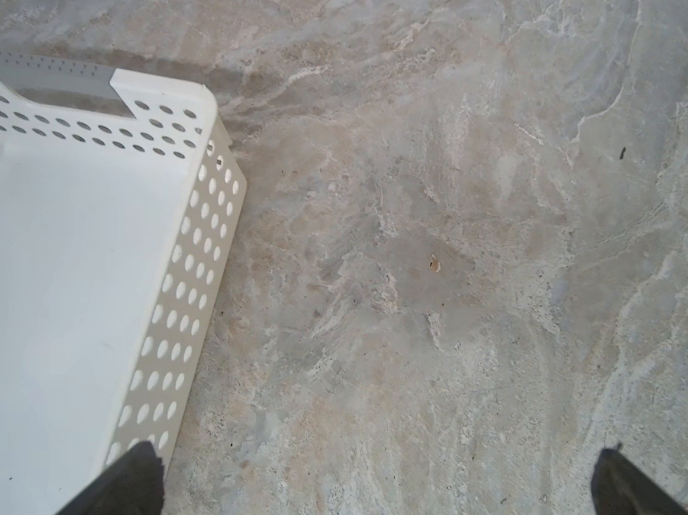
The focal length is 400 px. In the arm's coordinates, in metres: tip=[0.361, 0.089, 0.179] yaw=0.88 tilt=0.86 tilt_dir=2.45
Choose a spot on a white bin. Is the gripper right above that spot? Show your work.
White bin: pixel (39, 226)
Where the gripper would land: (397, 425)
Gap right in the picture: about -0.261 m
Gap up in the picture: about 0.120 m
Picture right, in the arm's axes = (cos(yaw), sin(yaw)) = (cos(0.88), sin(0.88)) = (0.637, 0.771)
Picture up, in the arm's axes = (-sin(yaw), cos(yaw)) = (-0.771, 0.637)
Move = gap right * picture right + gap up * picture up = -0.261 * (0.637, 0.771) + 0.120 * (-0.771, 0.637) = (-0.259, -0.125) m
New position = tip + move = (0.361, 0.089) + (-0.259, -0.125) = (0.102, -0.036) m
Distance to move = sqrt((-0.259)^2 + (-0.125)^2) = 0.288 m
Lined up (within 0.02 m)? 0.288 >= 0.02, so no
